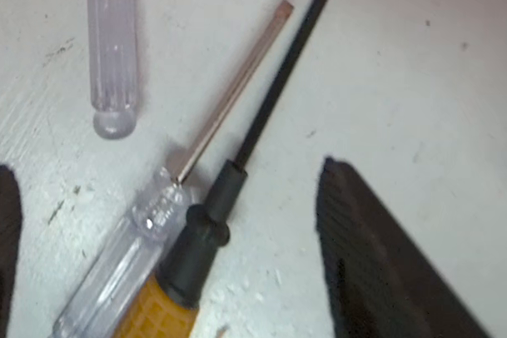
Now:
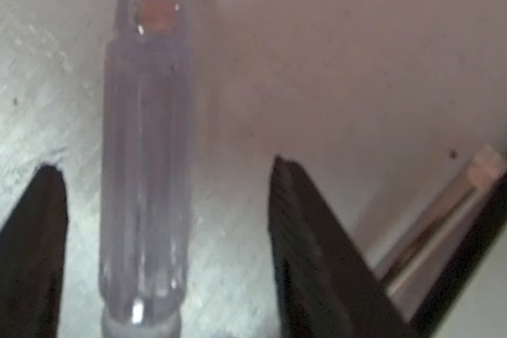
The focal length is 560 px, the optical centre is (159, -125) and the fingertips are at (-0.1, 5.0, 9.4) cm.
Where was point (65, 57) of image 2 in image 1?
out of view
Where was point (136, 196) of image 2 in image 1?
[107, 46]
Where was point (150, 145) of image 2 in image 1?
[112, 19]
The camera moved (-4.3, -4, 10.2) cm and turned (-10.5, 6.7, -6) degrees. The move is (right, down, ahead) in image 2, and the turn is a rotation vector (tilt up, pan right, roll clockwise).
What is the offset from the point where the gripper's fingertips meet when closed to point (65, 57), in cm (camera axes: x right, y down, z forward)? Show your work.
Match in image 1: out of view, so can't triangulate
Depth by eye ≈ 11.7 cm
Right of the camera ≈ -2.0 cm
Down from the camera ≈ 3.5 cm
Offset = (right, down, depth) − fingertips = (-2.0, 3.5, 11.7) − (-0.1, 5.0, 9.4) = (-1.9, -1.5, 2.3) cm
Is that point where the fingertips would close? no
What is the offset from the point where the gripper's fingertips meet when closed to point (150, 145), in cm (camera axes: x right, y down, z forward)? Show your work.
Match in image 1: (112, 19)
Lens distortion: small
With the camera's turn undone = (112, 19) rotated by (10.5, -6.7, 6) degrees = (38, -94)
Parallax in y = -94 − 145 = -239 px
Pixels from centre = -94 − (-125) = 31 px
Depth = (focal length × move down − pixels from centre × move ahead) / parallax = (560 × (-4) − 31 × 10.2) / (-239) = (-2240 − 316.2) / (-239) = -2556.2 / (-239) = 10.7 cm
Right of the camera ≈ -0.2 cm
Down from the camera ≈ 4.8 cm
Offset = (right, down, depth) − fingertips = (-0.2, 4.8, 10.7) − (-0.1, 5.0, 9.4) = (-0.1, -0.2, 1.3) cm
Is that point where the fingertips would close? maybe
